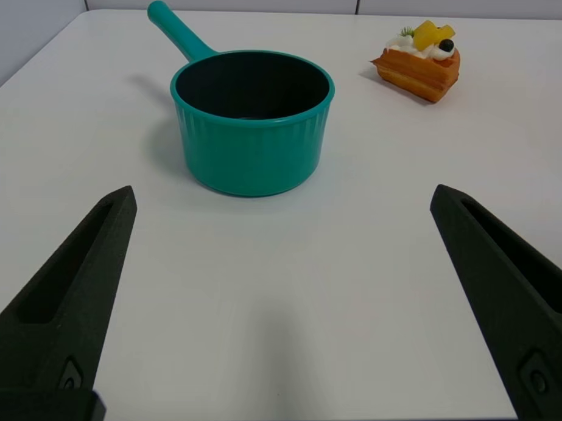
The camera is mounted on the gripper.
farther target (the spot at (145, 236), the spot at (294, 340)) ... spot at (145, 236)
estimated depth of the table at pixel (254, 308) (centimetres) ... 21
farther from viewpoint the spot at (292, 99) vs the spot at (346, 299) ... spot at (292, 99)
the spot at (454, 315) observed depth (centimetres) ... 22
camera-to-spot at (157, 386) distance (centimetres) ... 18
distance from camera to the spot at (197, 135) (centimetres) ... 25
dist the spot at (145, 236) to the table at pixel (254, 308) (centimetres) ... 9
